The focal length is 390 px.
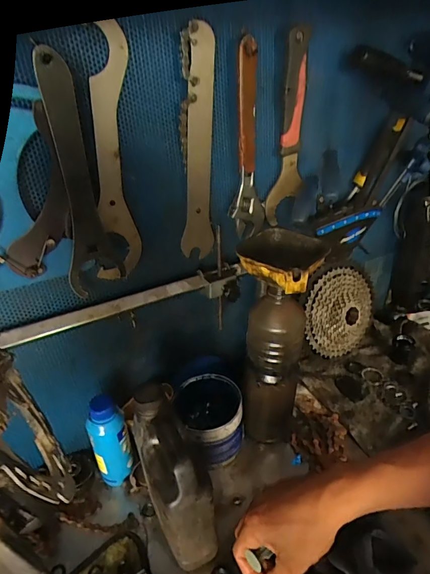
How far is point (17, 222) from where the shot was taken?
15.42 inches

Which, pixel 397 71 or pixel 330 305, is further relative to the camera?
pixel 330 305

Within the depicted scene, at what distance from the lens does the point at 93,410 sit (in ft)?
1.555

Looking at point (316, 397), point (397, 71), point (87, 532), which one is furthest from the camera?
point (316, 397)

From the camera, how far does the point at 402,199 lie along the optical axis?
725mm

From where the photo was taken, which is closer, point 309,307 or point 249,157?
point 249,157

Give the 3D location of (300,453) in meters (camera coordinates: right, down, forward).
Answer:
(0.130, 0.251, 0.585)

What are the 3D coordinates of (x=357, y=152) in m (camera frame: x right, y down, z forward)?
(0.224, -0.211, 0.606)

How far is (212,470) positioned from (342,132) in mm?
523

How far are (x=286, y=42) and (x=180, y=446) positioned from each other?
462 mm

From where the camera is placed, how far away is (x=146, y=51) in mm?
405

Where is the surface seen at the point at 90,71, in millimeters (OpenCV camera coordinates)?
(-122, -211, 381)

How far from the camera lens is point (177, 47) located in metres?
0.410

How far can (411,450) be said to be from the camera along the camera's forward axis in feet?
1.259

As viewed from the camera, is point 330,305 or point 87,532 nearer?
point 87,532

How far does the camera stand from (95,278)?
0.472 m

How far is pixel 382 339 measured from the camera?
0.779m

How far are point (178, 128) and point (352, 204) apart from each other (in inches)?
12.04

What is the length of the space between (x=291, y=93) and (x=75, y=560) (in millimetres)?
642

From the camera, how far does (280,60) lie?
1.532ft

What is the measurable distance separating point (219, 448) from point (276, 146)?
0.427 metres

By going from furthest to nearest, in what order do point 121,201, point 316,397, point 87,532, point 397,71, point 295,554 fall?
point 316,397 > point 397,71 > point 87,532 > point 121,201 > point 295,554

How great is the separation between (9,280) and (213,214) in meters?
0.258
